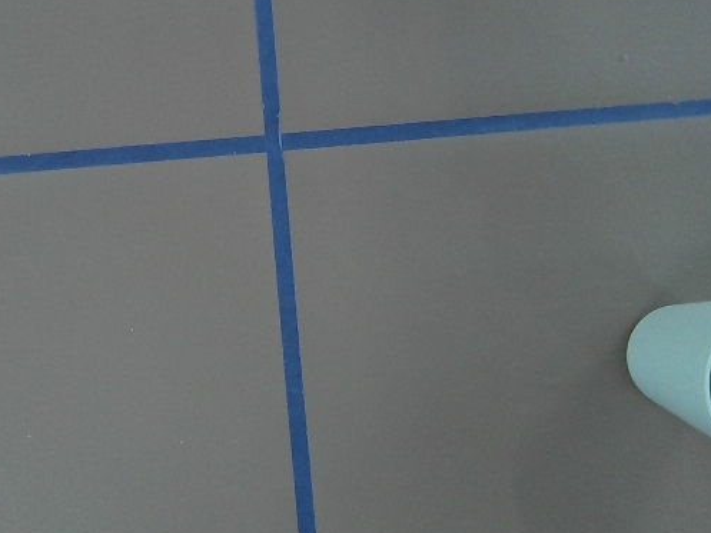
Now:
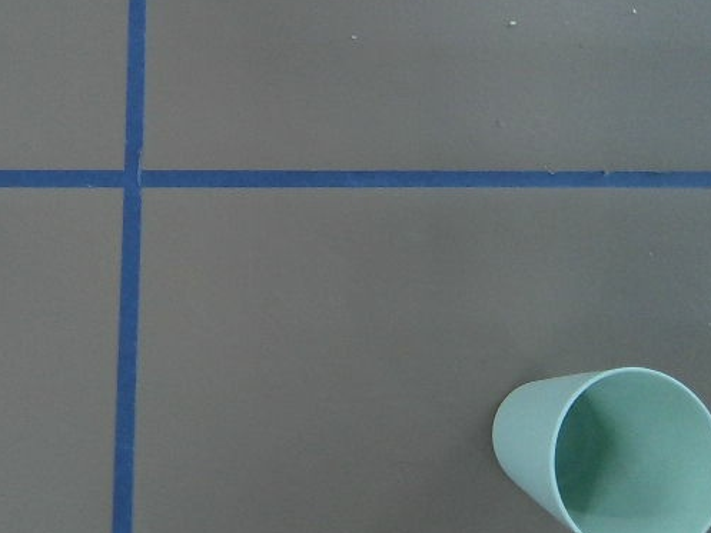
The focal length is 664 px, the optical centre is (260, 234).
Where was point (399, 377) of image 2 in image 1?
[538, 310]
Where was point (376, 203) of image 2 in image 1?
[508, 147]
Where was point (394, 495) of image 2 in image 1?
[537, 414]
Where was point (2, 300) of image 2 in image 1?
[166, 268]
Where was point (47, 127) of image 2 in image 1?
[187, 99]
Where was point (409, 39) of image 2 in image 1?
out of view
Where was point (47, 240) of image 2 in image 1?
[201, 208]
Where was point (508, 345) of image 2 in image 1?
[638, 272]
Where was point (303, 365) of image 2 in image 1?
[448, 305]
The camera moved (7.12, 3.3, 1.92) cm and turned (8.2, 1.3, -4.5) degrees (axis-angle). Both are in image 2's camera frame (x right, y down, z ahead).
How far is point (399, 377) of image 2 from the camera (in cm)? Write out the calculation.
In image 1: (538, 310)
Lens distortion: small
With the camera's turn undone = (538, 310) rotated by (-8.2, -1.3, 4.5) degrees = (518, 429)
Parallax in x = 518 - 399 = 119 px
Pixels from centre = 518 - 260 = 258 px
Depth = (focal length * move right - pixels from centre * move ahead) / parallax = (664 * 7.12 - 258 * 1.92) / 119 = (4727.68 - 495.36) / 119 = 4232.32 / 119 = 35.6 cm
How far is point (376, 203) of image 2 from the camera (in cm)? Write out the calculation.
In image 1: (508, 147)
Lens distortion: small
With the camera's turn undone = (508, 147) rotated by (-8.2, -1.3, 4.5) degrees = (492, 262)
Parallax in x = 492 - 376 = 116 px
Pixels from centre = 492 - 260 = 232 px
Depth = (focal length * move right - pixels from centre * move ahead) / parallax = (664 * 7.12 - 232 * 1.92) / 116 = (4727.68 - 445.44) / 116 = 4282.24 / 116 = 36.9 cm
